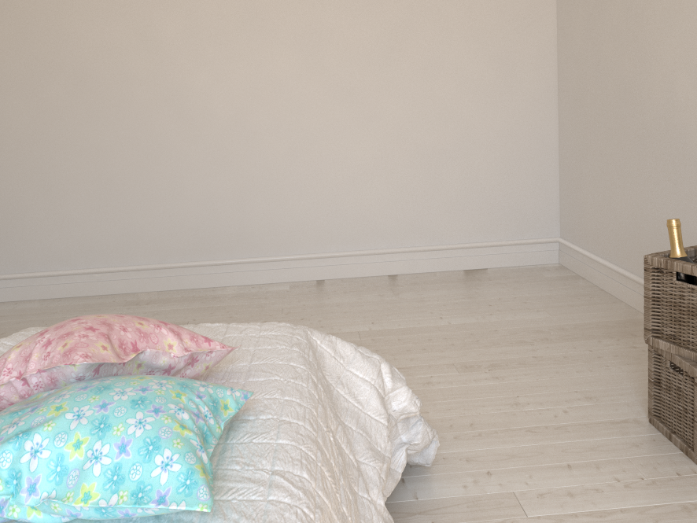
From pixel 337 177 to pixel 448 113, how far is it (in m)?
0.73

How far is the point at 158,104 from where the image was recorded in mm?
3791

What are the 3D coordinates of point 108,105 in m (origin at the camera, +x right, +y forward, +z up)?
(-1.33, 3.77, 0.86)

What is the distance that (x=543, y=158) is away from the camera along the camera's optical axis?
4035 millimetres

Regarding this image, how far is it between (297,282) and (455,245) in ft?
3.10

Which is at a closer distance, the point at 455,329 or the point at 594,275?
the point at 455,329

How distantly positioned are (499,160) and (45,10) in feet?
8.75

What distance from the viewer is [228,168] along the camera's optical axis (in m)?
3.90

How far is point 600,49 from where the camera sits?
3357 mm

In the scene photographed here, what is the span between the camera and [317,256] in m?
4.04

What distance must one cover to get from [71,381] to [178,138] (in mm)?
2926

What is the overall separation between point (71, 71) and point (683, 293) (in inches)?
127

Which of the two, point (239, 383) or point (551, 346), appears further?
point (551, 346)

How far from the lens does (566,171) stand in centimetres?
394

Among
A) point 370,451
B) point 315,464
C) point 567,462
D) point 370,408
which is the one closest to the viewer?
point 315,464

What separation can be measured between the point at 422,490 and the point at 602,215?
2.14 meters

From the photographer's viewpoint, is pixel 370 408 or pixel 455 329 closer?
pixel 370 408

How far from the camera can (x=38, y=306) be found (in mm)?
3834

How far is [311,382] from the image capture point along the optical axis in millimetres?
1409

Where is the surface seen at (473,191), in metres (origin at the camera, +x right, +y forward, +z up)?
(0.73, 4.05, 0.41)

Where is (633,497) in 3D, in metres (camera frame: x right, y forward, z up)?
(0.72, 1.83, -0.59)

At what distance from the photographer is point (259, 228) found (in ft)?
13.1

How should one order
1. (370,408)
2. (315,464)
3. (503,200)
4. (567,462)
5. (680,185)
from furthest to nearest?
(503,200)
(680,185)
(567,462)
(370,408)
(315,464)
